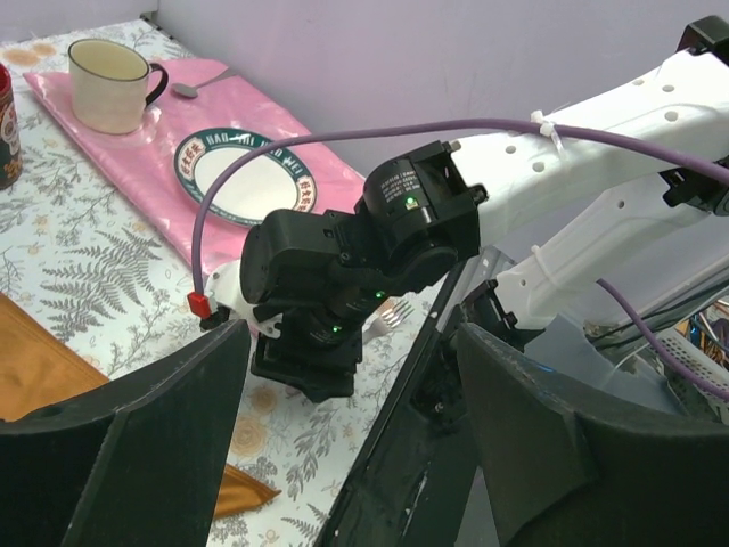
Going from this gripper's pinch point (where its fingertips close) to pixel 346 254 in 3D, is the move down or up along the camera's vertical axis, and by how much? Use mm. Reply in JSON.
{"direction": "up", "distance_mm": 33}

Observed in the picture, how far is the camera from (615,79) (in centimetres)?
58.6

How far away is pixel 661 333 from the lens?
734 mm

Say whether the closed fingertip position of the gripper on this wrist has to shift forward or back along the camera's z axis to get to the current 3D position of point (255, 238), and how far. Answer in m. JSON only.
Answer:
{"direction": "forward", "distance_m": 0.156}

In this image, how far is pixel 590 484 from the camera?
0.065 meters

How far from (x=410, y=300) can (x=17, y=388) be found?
461 mm

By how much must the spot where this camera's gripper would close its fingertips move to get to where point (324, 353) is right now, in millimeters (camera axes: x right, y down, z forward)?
(-27, 51, 254)

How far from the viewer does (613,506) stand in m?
0.061

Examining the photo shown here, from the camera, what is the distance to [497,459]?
0.108 metres

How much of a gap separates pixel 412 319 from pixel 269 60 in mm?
527

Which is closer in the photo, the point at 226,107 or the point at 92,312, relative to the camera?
the point at 92,312

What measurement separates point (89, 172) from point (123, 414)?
575mm

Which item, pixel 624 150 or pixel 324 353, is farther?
pixel 324 353

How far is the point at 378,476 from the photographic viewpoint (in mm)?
466

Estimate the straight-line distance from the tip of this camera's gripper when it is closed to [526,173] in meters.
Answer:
0.194

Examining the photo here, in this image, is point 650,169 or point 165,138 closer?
point 650,169

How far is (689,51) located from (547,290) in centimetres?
22.3

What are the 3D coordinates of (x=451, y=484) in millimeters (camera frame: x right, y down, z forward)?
(107, 231, 495)

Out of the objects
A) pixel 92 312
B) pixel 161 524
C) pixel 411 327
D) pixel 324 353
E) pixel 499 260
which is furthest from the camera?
pixel 499 260

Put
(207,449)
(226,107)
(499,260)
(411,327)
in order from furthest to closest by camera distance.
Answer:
(499,260)
(226,107)
(411,327)
(207,449)

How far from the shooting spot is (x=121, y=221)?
0.522 m

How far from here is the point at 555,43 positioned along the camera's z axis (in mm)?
594

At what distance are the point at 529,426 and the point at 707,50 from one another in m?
0.334

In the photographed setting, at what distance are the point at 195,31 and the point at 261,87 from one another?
0.533 feet

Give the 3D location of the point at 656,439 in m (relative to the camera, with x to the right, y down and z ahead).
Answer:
(0.035, 0.019, 0.052)

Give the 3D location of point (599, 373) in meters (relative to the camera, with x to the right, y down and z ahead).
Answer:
(0.405, 0.158, 0.735)

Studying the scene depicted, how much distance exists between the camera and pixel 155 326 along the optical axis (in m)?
0.462
